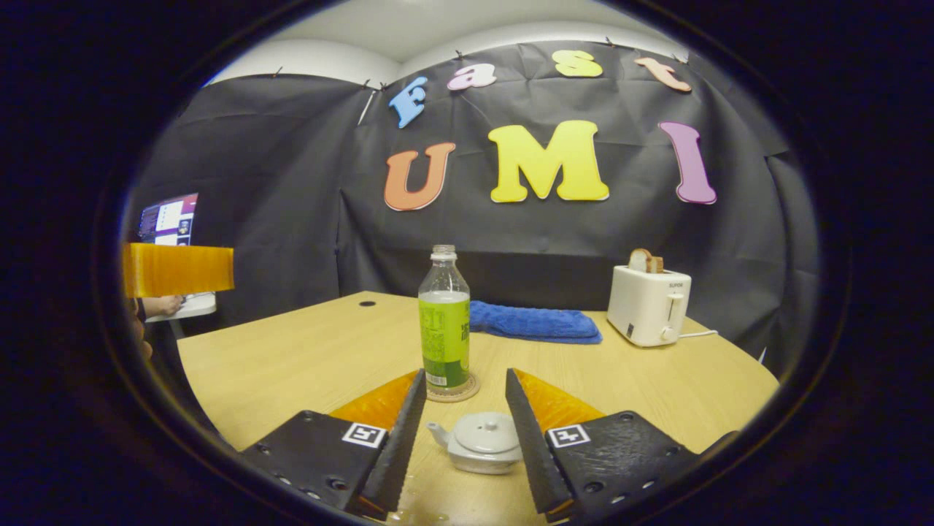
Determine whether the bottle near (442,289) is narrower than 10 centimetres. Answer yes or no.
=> Yes
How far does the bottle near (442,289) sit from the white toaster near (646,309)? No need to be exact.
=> The distance is about 39 centimetres.
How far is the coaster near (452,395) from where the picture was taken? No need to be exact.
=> It's 27 centimetres away.
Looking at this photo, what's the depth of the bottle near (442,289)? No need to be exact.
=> About 26 centimetres from the camera.
